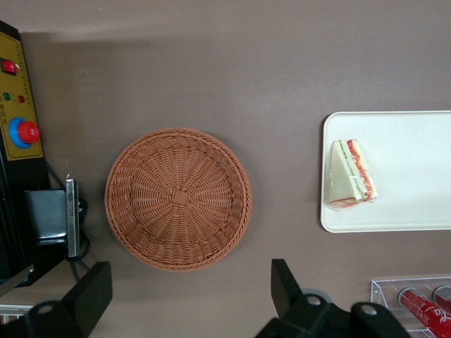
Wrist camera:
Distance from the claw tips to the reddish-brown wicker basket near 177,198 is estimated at 429 mm.
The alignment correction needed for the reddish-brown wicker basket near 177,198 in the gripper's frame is 91 mm left and 73 mm down.
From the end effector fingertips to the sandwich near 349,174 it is 440 mm.
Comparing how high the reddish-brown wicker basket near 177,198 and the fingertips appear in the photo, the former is higher.
